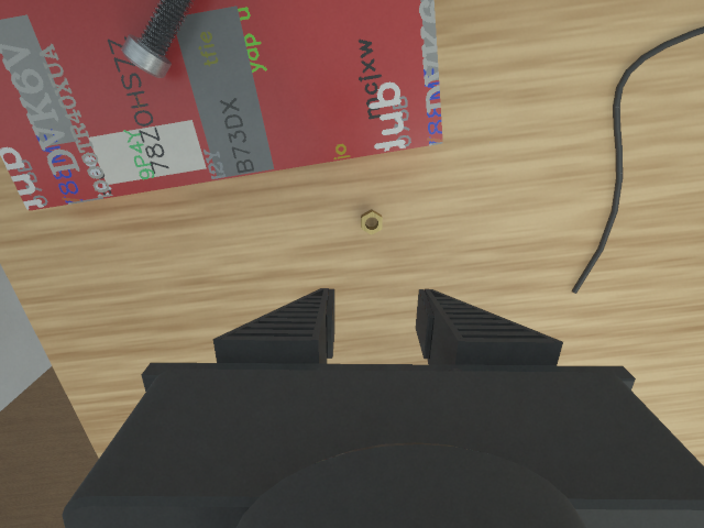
> What is the true 3D distance from the book located at x=211, y=91 to the nut located at x=375, y=227?
11.5 cm
> What's farther from the viewpoint: the spot at pixel x=339, y=330 or the book located at x=211, y=91?
the spot at pixel x=339, y=330
> What is the true 3D distance from the spot at pixel x=404, y=138 to the spot at pixel x=400, y=108?
1.4 cm
